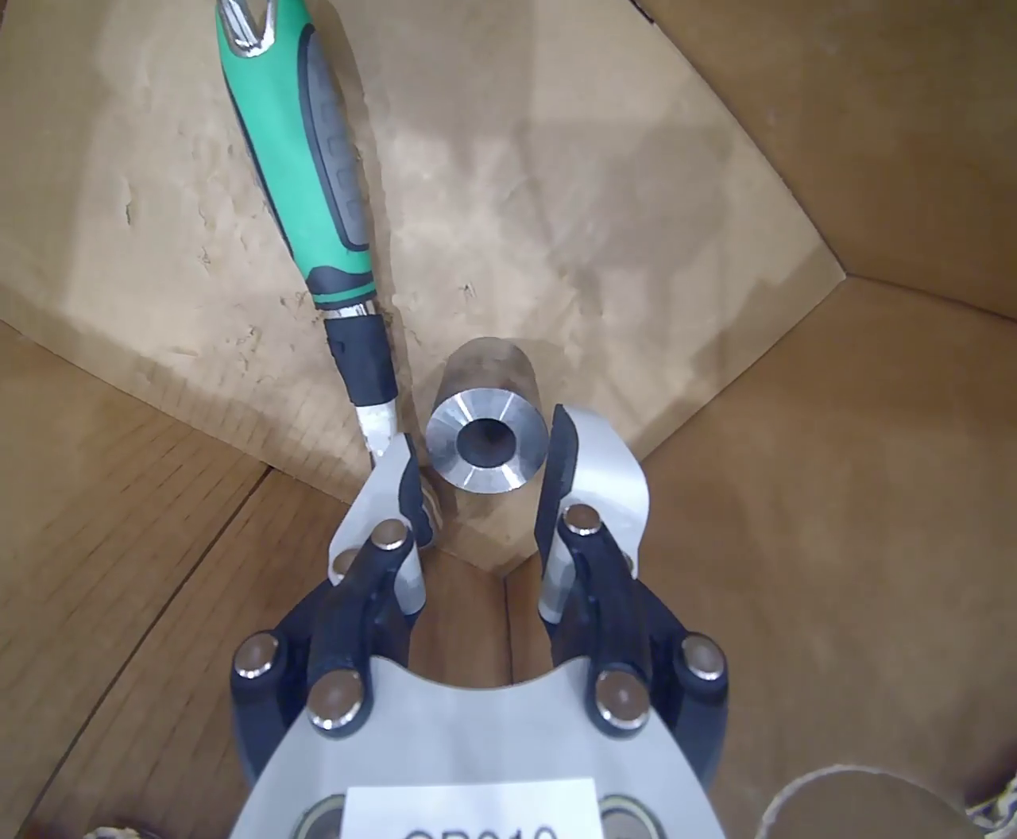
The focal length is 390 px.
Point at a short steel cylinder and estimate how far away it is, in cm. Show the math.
Pixel: (488, 439)
Opposite edges: (426, 430), (539, 404)
Size in pixels = sqrt((539 - 426)^2 + (430 - 404)^2) = 116 px
Physical size: about 3.6 cm
Distance from the camera = focal length * physical size / size in pixels = 390 * 3.6 / 116 = 12.1 cm
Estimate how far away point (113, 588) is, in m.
0.116
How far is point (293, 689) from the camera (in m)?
0.065
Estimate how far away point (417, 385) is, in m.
0.164
